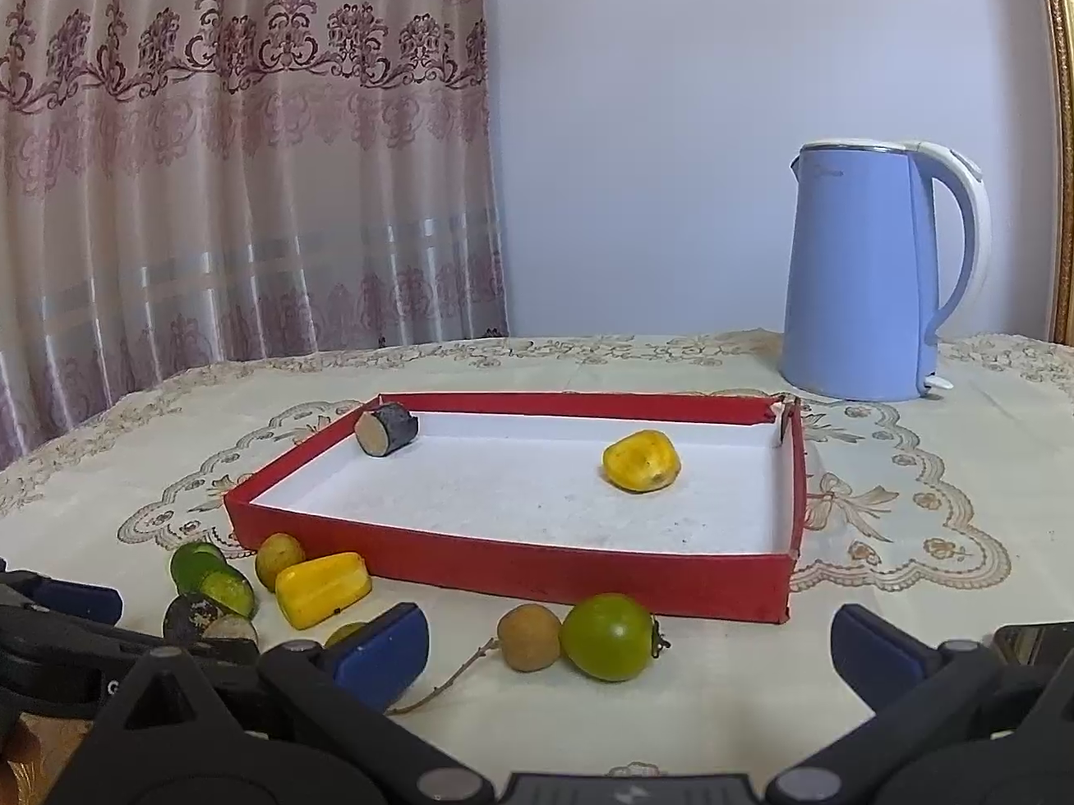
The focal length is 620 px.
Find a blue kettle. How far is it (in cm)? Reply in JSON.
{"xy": [864, 310], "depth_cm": 48.5}
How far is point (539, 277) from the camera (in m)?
1.407
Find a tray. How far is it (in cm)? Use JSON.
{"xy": [500, 499], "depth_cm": 35.7}
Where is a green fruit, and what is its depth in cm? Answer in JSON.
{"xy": [609, 637], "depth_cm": 21.3}
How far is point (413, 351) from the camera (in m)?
0.727
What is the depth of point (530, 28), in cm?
115.7
